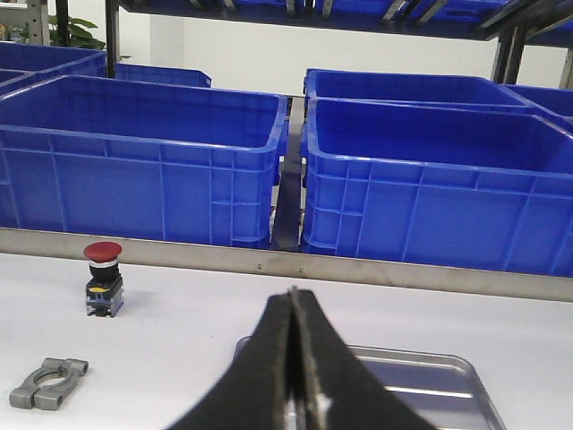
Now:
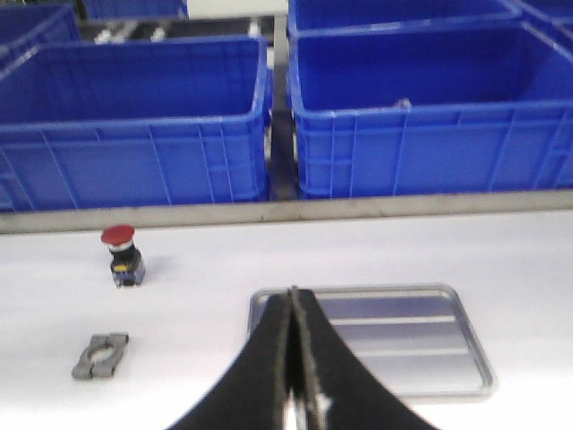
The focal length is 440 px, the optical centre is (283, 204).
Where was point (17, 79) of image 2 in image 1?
[35, 99]
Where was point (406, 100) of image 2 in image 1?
hidden
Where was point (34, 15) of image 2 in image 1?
[66, 59]
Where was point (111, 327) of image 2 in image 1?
[70, 353]
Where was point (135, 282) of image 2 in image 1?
[109, 312]
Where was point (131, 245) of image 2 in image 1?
[114, 264]
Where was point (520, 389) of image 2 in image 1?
out of view
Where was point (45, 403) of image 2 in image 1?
out of view
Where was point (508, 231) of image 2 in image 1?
[525, 315]
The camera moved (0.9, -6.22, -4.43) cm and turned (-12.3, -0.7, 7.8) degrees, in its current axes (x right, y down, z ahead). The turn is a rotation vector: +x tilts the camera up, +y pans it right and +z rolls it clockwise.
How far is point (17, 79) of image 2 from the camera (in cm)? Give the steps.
In image 1: (35, 99)
Lens distortion: small
Without the rotation = (35, 99) rotated by (12.3, 0.7, -7.8) degrees = (6, 32)
Disparity in y = 32 - 79 = -47 px
Pixels from centre = 32 - 204 = -172 px
Depth = (focal length * move down - pixels from centre * move ahead) / disparity = (440 * (-6.22) - (-172) * (-4.43)) / (-47) = (-2736.8 - 761.96) / (-47) = -3498.76 / (-47) = 74.4 cm
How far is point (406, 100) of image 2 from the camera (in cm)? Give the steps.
In image 1: hidden, so can't triangulate
Estimated depth: about 84.9 cm
